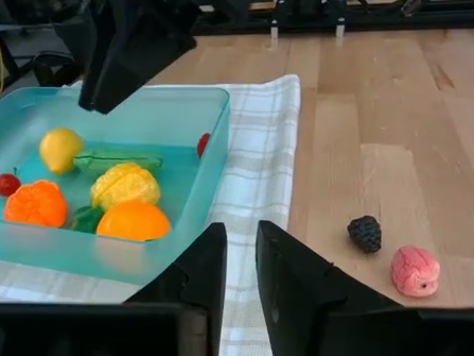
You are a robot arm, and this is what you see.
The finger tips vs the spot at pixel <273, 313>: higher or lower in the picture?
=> Higher
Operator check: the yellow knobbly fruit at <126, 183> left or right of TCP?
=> Left
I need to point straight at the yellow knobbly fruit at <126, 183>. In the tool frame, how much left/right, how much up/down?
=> 8.0 centimetres left / 4.3 centimetres down
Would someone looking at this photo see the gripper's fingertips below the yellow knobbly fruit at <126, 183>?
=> Yes
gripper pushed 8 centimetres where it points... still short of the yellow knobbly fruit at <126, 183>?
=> Yes
